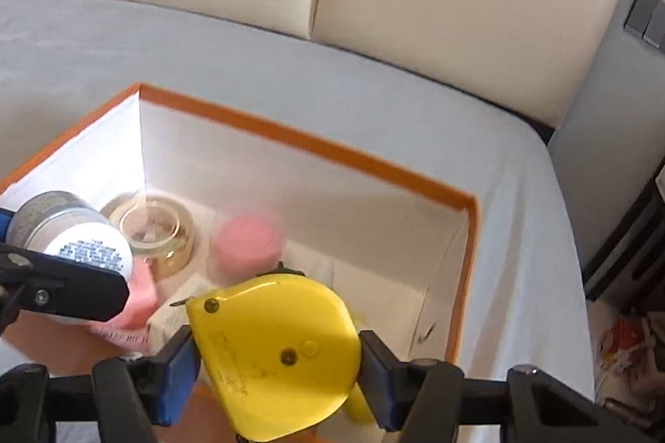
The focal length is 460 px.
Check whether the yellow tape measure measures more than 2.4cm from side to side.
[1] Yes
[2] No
[1]
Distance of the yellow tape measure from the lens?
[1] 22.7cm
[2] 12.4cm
[2]
